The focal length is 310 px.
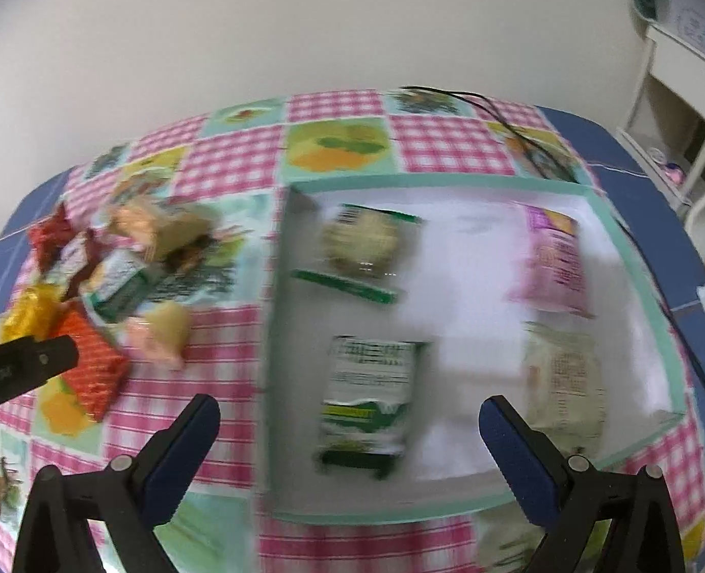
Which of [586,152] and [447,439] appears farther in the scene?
[586,152]

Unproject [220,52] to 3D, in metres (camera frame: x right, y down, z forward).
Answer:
(-0.181, -0.334, 0.321)

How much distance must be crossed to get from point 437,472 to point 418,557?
5.2 cm

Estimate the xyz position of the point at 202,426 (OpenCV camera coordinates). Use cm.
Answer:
(-4.9, 4.5, 8.6)

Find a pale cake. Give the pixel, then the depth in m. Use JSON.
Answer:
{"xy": [364, 249], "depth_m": 0.203}

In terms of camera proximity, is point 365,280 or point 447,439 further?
point 365,280

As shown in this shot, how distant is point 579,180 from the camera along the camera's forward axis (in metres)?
0.279

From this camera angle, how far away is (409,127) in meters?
0.322

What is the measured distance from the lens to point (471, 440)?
153mm

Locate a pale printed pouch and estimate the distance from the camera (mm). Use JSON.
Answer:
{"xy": [563, 389], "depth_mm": 146}

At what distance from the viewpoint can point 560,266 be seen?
0.560ft

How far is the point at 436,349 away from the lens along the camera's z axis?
18.5cm

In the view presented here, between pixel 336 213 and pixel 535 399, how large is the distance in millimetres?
185

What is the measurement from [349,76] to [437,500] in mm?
483

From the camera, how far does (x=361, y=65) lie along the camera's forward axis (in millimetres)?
364

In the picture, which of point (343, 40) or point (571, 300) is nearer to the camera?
point (571, 300)

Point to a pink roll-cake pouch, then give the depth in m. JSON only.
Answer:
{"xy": [555, 261], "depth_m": 0.173}

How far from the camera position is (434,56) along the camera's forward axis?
352 mm

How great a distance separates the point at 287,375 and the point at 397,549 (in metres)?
0.120

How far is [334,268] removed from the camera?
216mm

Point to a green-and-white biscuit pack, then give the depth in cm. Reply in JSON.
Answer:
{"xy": [369, 394], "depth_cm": 14.8}

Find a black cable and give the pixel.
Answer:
[525, 141]
